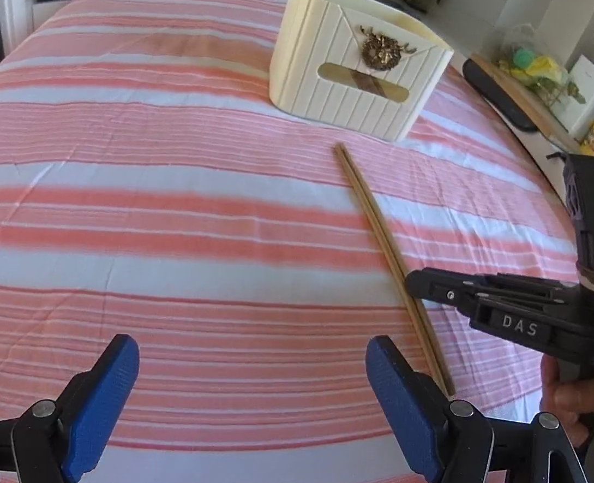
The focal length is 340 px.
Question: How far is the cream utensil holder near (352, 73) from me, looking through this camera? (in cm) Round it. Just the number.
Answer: 29

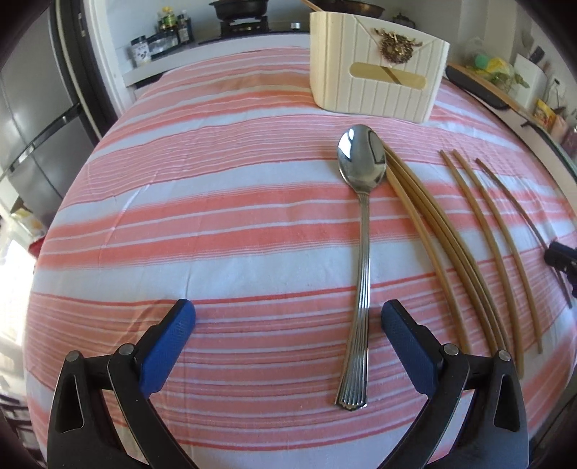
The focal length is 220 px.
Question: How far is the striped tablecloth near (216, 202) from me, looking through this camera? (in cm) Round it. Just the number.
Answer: 15

